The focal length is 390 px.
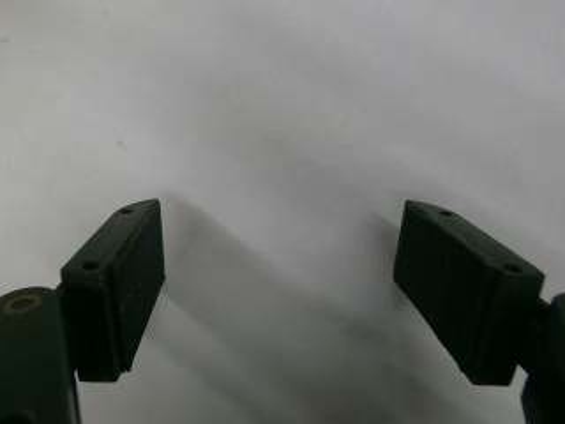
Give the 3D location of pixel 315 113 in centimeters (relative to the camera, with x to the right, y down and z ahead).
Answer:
(1.0, -3.0, 11.7)

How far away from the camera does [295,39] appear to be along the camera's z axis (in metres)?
0.120

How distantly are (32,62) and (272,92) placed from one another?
79 millimetres

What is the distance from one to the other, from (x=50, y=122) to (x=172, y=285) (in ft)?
0.211

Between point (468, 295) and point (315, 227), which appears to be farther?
point (315, 227)

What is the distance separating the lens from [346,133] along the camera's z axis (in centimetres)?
11.7

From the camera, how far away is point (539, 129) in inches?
4.68

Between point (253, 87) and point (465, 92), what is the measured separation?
0.208ft

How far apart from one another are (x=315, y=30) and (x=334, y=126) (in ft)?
0.103

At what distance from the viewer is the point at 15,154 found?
0.368 ft

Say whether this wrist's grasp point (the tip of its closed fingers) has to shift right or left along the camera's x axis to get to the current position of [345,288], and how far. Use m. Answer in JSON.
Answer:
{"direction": "right", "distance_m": 0.019}

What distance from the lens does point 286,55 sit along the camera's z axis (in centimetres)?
11.9

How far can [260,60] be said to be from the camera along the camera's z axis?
0.390ft

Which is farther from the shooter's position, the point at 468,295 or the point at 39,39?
the point at 39,39

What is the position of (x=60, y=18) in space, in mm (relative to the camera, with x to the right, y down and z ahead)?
(-73, -63, 119)

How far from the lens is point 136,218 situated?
0.081 metres

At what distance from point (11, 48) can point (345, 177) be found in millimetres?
115

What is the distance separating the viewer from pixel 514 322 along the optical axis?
0.068 metres

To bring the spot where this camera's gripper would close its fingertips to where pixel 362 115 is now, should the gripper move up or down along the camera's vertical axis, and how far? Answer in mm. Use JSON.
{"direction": "up", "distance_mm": 35}

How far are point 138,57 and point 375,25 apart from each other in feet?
0.245

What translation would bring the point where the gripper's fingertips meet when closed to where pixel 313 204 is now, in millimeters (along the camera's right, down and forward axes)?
(11, -9, 1)

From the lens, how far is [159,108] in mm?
116

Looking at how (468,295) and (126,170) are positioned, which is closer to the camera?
(468,295)

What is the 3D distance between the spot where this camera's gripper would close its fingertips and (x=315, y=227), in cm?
1.1

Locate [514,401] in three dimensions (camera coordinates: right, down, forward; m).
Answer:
(0.053, 0.044, 0.094)
